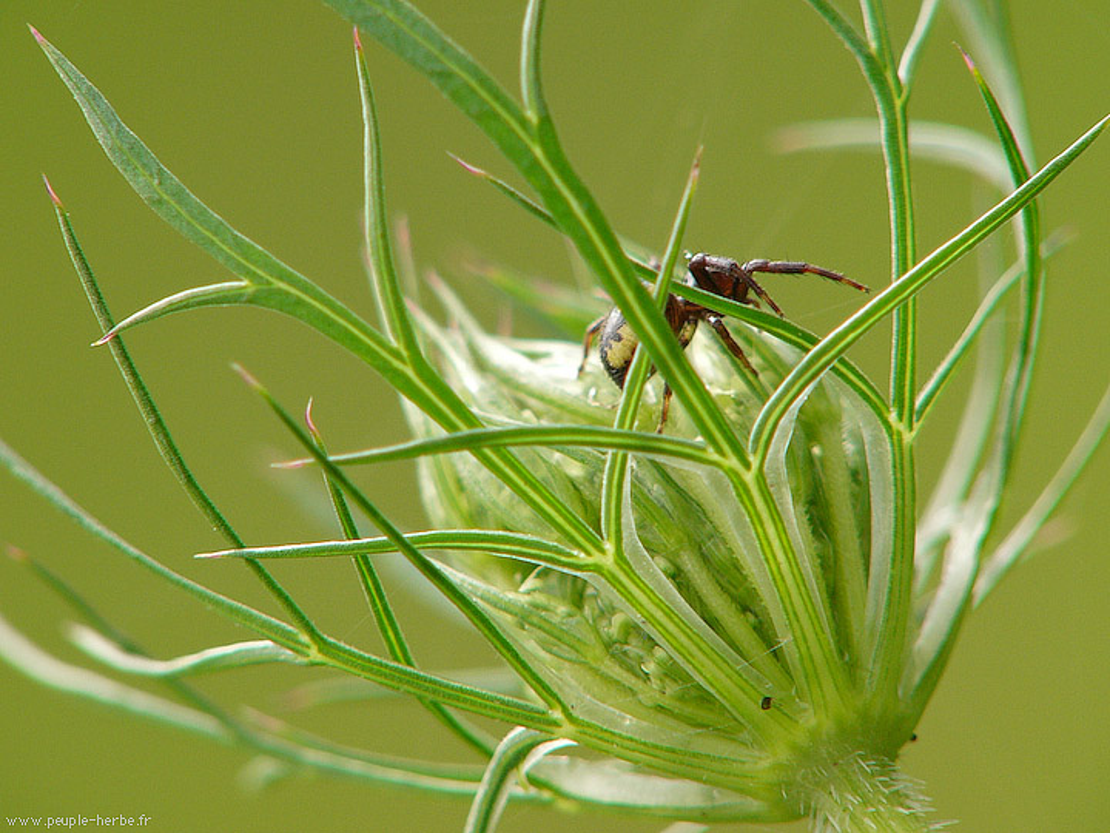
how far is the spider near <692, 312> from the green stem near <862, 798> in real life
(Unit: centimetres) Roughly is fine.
Close to 2 cm.
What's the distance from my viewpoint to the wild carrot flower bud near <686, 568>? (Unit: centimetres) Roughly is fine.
The wild carrot flower bud near <686, 568> sits about 5 cm away.
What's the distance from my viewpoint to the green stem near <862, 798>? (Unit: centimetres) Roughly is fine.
The green stem near <862, 798> sits about 5 cm away.
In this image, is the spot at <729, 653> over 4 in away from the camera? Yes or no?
No
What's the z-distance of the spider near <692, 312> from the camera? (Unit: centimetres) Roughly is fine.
It's roughly 6 cm from the lens.
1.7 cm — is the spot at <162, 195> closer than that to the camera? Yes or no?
No
